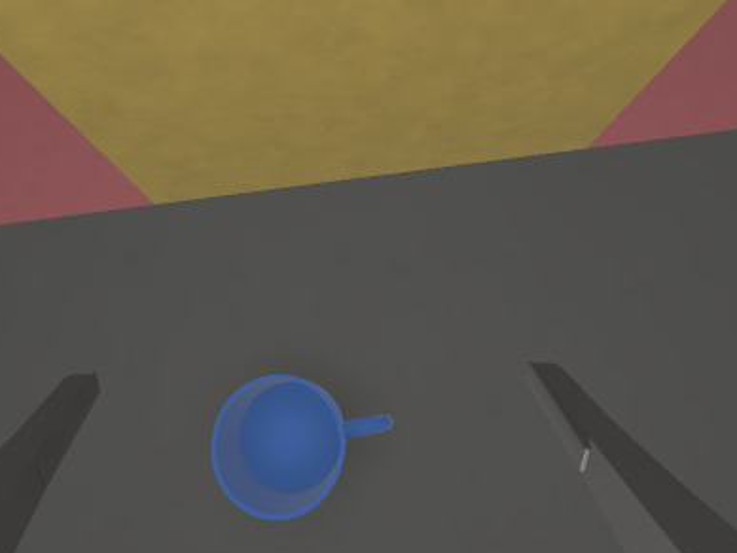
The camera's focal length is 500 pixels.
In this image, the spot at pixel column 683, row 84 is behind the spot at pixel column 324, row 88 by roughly 69.9 centimeters.
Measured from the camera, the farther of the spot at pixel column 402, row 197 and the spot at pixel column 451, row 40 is the spot at pixel column 451, row 40.
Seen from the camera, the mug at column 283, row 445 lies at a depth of 42.5 centimeters.
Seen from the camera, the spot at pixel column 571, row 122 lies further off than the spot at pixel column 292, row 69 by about 32.9 centimeters.
